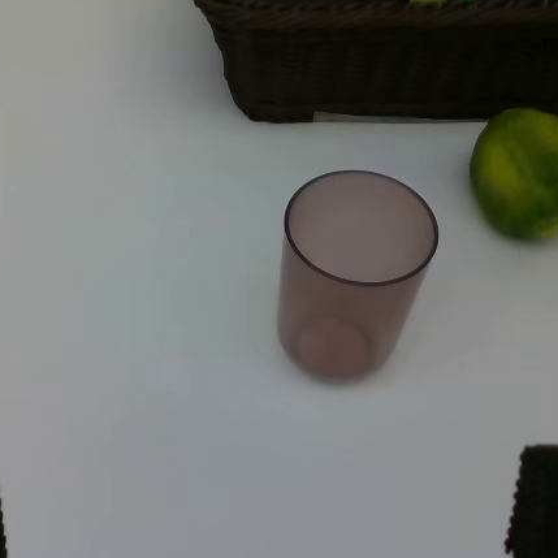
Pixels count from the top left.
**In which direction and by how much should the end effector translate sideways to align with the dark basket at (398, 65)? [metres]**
Estimate: 0.098 m right.

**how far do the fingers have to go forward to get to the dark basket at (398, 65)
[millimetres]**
390 mm along the approach axis.

